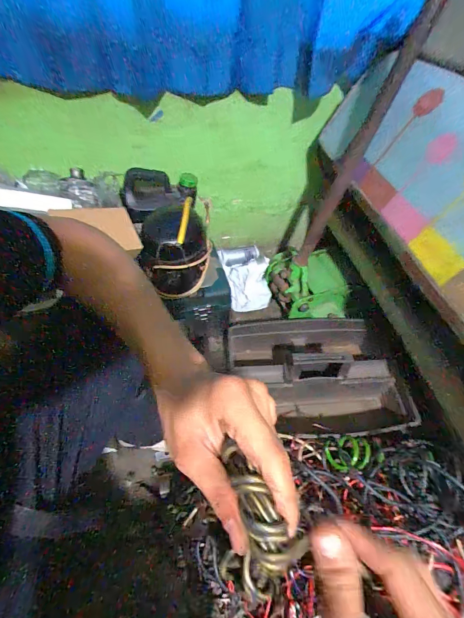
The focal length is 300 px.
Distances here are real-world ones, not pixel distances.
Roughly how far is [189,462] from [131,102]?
0.781m

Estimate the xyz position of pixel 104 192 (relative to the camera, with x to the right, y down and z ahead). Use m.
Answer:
(-0.291, -0.265, 0.685)

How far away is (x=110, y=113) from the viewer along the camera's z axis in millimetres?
710

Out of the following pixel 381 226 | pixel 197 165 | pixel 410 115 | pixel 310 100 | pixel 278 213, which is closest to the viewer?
pixel 410 115

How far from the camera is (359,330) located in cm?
80.9

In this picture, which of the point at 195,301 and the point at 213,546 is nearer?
the point at 213,546

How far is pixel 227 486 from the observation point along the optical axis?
0.167m

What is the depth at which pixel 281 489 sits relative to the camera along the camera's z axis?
155 mm

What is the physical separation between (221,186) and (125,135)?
288 millimetres

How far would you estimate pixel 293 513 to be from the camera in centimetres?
15.5

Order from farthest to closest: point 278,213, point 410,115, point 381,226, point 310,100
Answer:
point 278,213, point 381,226, point 310,100, point 410,115

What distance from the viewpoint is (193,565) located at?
0.569 m

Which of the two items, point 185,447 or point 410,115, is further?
point 410,115

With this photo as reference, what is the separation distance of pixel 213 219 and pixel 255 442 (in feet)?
3.013

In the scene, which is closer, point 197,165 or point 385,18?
point 385,18

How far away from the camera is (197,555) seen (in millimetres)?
575

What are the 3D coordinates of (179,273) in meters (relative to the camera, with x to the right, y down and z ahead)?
(-0.115, -0.078, 0.661)

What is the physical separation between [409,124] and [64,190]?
704 millimetres

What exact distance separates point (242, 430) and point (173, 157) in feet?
2.769

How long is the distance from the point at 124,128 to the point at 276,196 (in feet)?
1.504

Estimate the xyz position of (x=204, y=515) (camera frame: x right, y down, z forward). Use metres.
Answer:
(-0.055, 0.411, 0.597)

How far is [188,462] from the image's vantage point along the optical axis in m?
0.183

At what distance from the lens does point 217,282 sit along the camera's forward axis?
76.3cm
